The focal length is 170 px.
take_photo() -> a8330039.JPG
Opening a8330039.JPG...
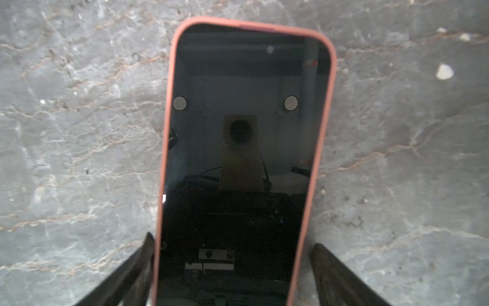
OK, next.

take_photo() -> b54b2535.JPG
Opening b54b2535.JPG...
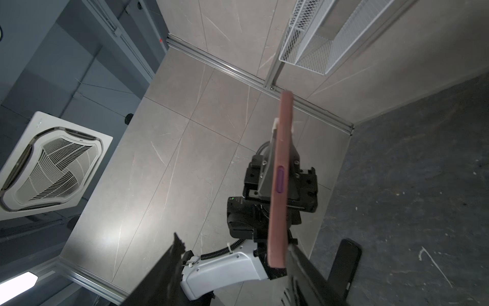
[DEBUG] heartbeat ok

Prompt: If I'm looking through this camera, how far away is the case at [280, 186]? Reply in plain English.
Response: Close to 126 mm.

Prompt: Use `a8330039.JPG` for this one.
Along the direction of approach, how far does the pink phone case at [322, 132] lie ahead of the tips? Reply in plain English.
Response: Around 22 mm forward.

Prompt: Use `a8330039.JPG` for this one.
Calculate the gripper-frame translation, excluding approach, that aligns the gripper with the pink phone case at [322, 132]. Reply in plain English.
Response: Roughly 47 mm right and 56 mm up.

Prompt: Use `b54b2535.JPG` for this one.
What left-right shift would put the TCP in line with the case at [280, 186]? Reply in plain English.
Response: Close to 36 mm right.

